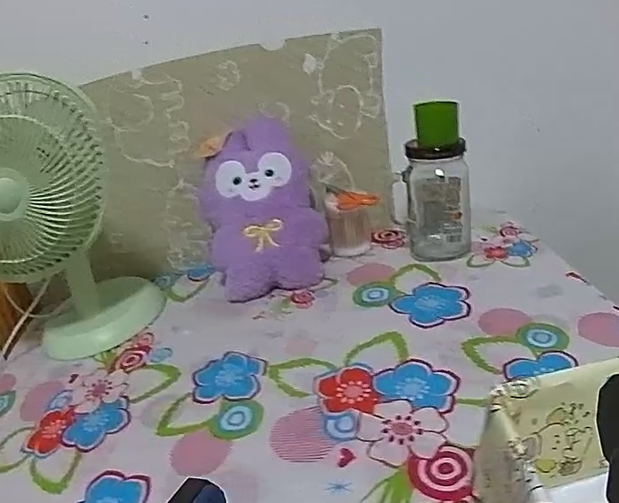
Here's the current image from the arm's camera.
Input: please estimate depth for the point at (292, 130)
Output: 718 mm
Input: depth of the point at (95, 200)
Output: 528 mm
Input: depth from camera for the point at (385, 276)
Output: 629 mm
